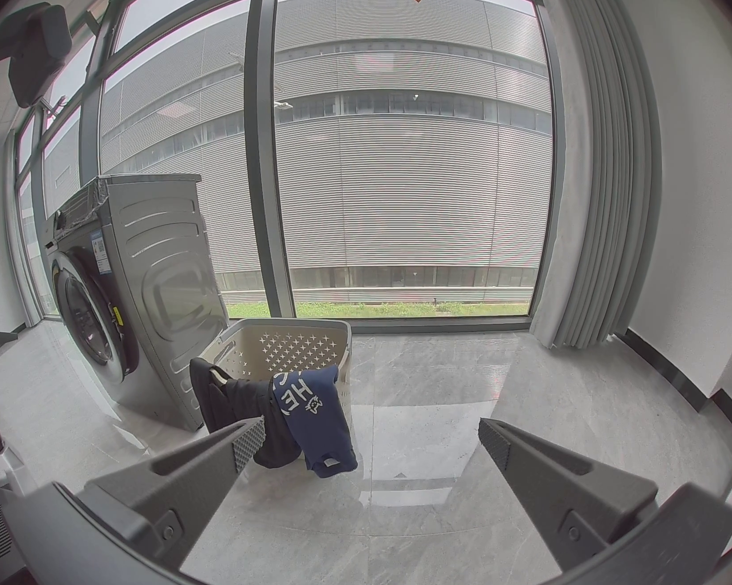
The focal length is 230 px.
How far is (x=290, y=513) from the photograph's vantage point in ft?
1.374

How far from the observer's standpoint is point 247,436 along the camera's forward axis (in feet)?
0.285

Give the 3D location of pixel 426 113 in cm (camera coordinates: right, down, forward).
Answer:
(28.0, -83.4, 90.0)

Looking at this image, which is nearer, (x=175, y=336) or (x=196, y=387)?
(x=196, y=387)

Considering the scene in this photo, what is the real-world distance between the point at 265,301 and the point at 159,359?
776 millimetres

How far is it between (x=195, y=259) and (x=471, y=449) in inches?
43.17

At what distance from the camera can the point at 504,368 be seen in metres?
0.910

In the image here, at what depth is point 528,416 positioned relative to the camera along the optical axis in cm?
65.5

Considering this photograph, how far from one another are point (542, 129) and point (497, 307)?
1033 mm

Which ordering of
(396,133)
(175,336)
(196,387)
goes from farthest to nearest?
(396,133)
(175,336)
(196,387)

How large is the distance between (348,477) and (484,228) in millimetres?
1213

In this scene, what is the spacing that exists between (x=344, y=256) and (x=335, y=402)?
871mm

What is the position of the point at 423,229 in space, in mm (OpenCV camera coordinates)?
(286, -313, 1117)

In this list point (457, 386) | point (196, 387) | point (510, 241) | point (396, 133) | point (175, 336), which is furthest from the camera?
point (510, 241)

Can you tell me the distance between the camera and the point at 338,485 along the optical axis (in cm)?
50.0

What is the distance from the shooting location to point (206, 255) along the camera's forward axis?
74.3cm

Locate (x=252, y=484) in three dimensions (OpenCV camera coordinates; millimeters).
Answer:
(-321, 535, 482)

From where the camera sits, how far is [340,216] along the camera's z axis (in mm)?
1106

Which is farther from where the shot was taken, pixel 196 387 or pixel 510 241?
pixel 510 241

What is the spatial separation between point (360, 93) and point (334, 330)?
1.053m

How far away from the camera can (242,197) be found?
1054 mm

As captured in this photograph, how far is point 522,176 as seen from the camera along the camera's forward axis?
980mm

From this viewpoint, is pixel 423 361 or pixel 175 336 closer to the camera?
pixel 175 336
